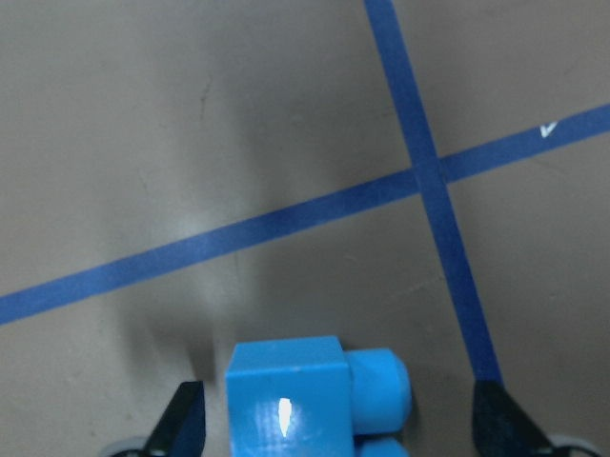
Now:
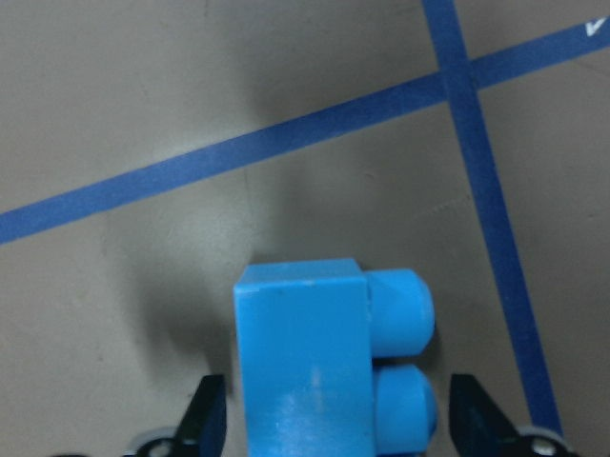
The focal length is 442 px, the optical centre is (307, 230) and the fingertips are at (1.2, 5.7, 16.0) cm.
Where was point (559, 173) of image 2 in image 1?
[522, 257]
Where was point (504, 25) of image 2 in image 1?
[469, 128]
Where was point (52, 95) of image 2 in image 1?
[56, 188]
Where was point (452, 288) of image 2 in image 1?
[428, 362]
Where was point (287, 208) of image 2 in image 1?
[275, 290]
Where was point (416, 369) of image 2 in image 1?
[395, 442]
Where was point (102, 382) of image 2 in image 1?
out of view
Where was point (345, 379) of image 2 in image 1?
[329, 455]
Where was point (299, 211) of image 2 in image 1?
[286, 292]
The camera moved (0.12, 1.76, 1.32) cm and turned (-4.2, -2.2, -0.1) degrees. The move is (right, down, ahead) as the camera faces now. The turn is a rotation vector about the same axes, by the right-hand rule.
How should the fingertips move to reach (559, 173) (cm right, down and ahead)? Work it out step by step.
Same point in image 1: (522, 257)
Lens distortion: small
Corrected for the turn = (522, 257) rotated by (4.2, 2.2, 0.1) degrees = (543, 225)
Shift in y = 225 - 173 = 52 px
Pixels from centre = 225 - 230 = -5 px
Depth = (focal length * move down - pixels from centre * move ahead) / shift = (442 * 1.76 - (-5) * 1.32) / 52 = (777.92 - (-6.6)) / 52 = 784.52 / 52 = 15.1 cm
Right of the camera = (x - centre x) * depth / focal length = (559 - 307) * 15.1 / 442 = 8.6 cm
Down from the camera = (y - centre y) * depth / focal length = (173 - 230) * 15.1 / 442 = -1.9 cm
Offset = (right, down, depth) - fingertips = (8.6, -1.9, 15.1) - (1.2, 5.7, 16.0) = (7.4, -7.6, -0.9) cm
Would closing now pinch that exact spot? no
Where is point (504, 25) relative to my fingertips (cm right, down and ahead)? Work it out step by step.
Same point in image 1: (469, 128)
Lens distortion: small
Corrected for the turn = (469, 128) rotated by (4.2, 2.2, 0.1) degrees = (492, 92)
Shift in y = 92 - 25 = 67 px
Pixels from centre = 92 - 230 = -138 px
Depth = (focal length * move down - pixels from centre * move ahead) / shift = (442 * 1.76 - (-138) * 1.32) / 67 = (777.92 - (-182.16)) / 67 = 960.08 / 67 = 14.3 cm
Right of the camera = (x - centre x) * depth / focal length = (504 - 307) * 14.3 / 442 = 6.4 cm
Down from the camera = (y - centre y) * depth / focal length = (25 - 230) * 14.3 / 442 = -6.6 cm
Offset = (right, down, depth) - fingertips = (6.4, -6.6, 14.3) - (1.2, 5.7, 16.0) = (5.2, -12.3, -1.7) cm
Would closing now pinch that exact spot? no
